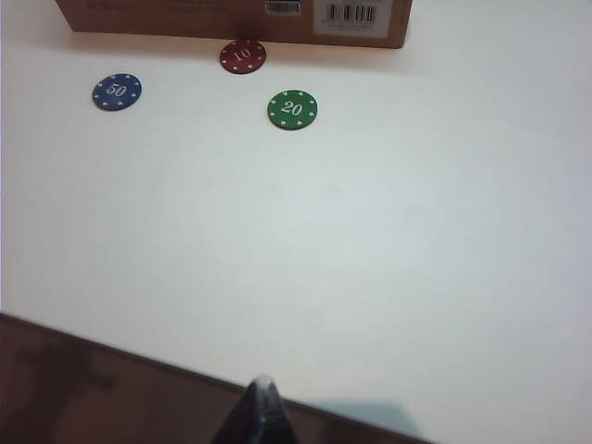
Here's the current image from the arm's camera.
Moving straight along its axis, the tool tip reaches the level of the chip seen at column 292, row 108 after 25.9 centimeters.
